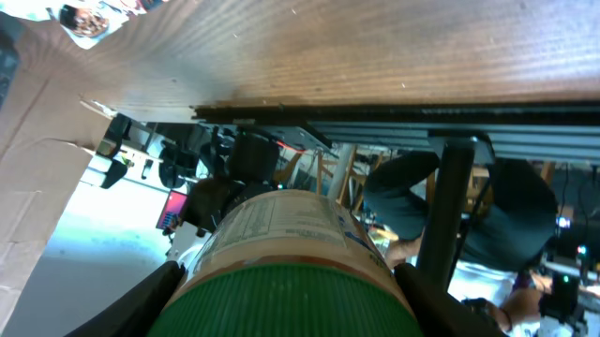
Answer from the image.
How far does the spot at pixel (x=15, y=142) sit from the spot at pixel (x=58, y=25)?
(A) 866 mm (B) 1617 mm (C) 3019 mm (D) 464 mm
(D)
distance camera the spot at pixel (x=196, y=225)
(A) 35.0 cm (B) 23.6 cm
(A)
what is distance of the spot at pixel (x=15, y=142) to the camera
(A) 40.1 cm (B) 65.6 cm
(B)
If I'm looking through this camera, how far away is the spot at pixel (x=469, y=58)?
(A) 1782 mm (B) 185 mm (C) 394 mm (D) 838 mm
(B)
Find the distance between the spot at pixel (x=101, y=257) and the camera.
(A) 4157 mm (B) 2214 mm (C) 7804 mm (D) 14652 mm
(A)
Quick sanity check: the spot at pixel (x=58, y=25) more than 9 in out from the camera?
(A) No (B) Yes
(B)
